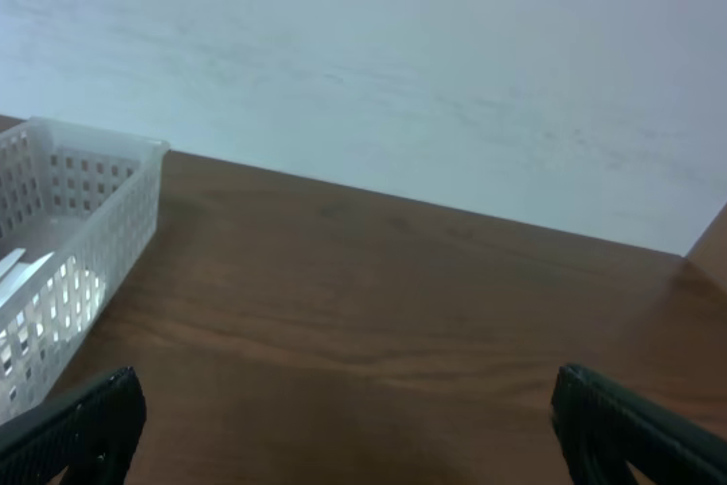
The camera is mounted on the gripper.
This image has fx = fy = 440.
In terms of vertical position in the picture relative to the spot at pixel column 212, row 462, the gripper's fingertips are further up.
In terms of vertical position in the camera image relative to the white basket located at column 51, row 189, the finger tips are further down.
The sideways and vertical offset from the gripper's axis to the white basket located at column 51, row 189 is 27 cm left and 5 cm down.
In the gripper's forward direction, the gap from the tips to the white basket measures 31 cm.
